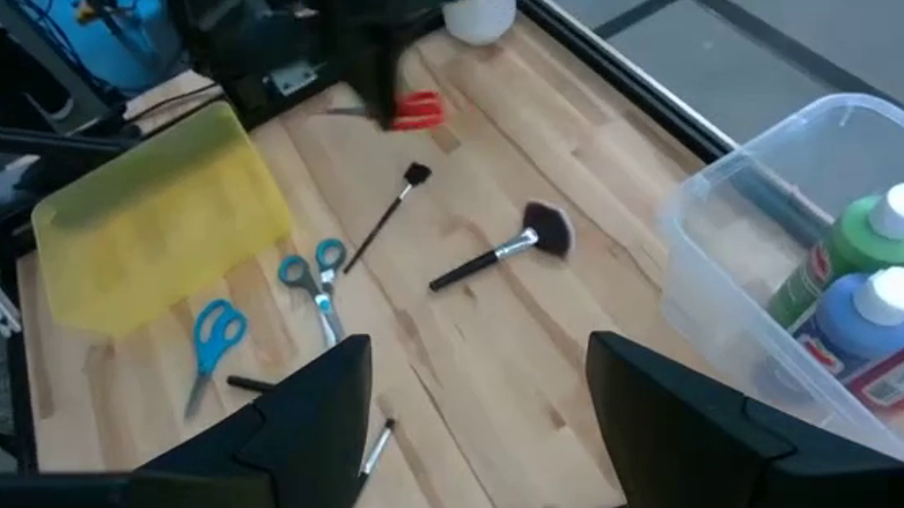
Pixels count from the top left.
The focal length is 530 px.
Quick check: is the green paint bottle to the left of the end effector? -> Nope.
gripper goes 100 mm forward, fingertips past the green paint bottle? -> Nope.
